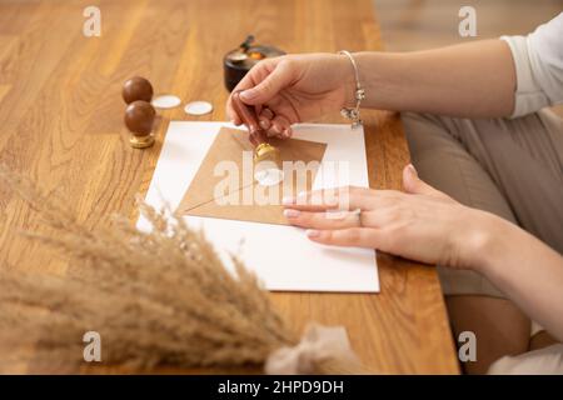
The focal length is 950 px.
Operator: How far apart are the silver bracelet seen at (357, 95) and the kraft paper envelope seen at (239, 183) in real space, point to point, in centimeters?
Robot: 17.6 centimeters
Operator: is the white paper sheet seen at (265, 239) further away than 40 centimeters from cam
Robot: Yes
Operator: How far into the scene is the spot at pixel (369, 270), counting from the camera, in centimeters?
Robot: 76.4 centimeters
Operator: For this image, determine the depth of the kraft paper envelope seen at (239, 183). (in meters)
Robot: 0.863 meters
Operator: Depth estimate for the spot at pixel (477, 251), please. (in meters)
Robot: 0.771 meters
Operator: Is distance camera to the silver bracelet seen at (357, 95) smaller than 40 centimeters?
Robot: No
